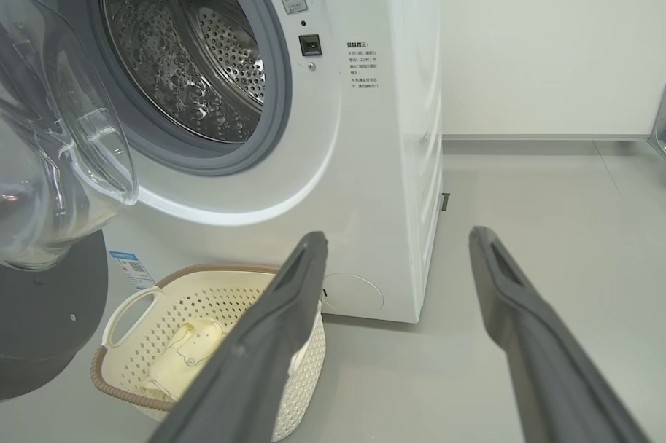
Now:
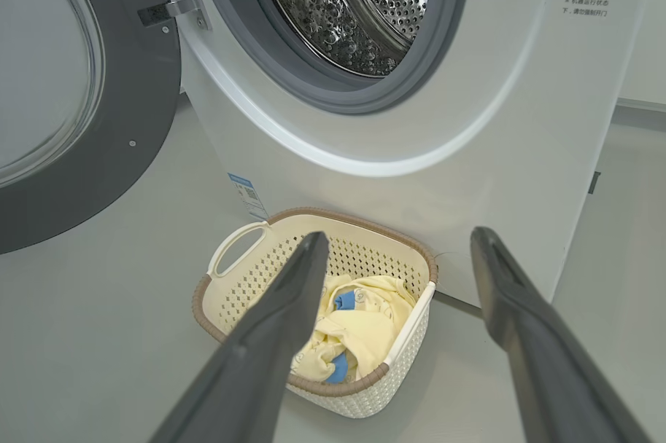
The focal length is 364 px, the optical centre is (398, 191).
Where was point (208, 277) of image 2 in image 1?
[103, 349]
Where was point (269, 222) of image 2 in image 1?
[160, 286]
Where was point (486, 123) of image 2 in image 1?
[327, 165]
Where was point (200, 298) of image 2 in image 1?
[99, 368]
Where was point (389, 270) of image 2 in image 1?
hidden
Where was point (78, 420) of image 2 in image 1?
out of view
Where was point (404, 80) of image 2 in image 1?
[261, 142]
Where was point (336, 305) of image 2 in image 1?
hidden
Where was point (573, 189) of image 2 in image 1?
[397, 202]
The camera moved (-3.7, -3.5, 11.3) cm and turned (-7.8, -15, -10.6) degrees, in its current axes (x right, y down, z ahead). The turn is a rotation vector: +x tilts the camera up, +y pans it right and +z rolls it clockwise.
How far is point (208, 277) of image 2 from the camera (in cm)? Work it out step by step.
In image 1: (103, 349)
Lens distortion: too large to triangulate
Estimated depth ≈ 46.1 cm
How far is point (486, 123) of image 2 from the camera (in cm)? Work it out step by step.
In image 1: (327, 165)
Lens distortion: small
With the camera's turn undone = (327, 165) rotated by (7.8, 15, 10.6) degrees = (433, 111)
Parallax in x = 433 − 486 = -53 px
Pixels from centre = 433 − 398 = 35 px
Depth = (focal length × move right − pixels from centre × move ahead) / parallax = (364 × (-3.7) − 35 × 11.3) / (-53) = (-1346.8 − 395.5) / (-53) = -1742.3 / (-53) = 32.9 cm
